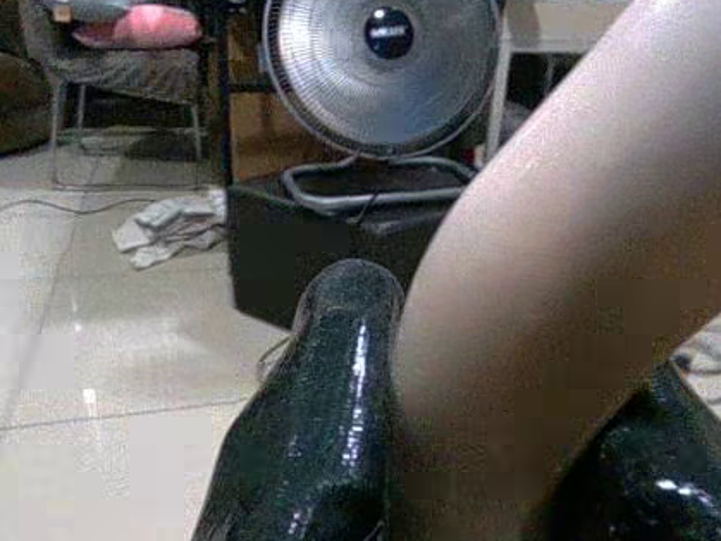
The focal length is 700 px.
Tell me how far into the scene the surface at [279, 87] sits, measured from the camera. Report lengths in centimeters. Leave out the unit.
121.8
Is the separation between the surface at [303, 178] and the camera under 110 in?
Yep.
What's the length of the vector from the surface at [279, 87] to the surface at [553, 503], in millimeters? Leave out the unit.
1213
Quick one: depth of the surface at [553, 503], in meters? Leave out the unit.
0.067
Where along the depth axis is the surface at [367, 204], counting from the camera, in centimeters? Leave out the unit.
125.2
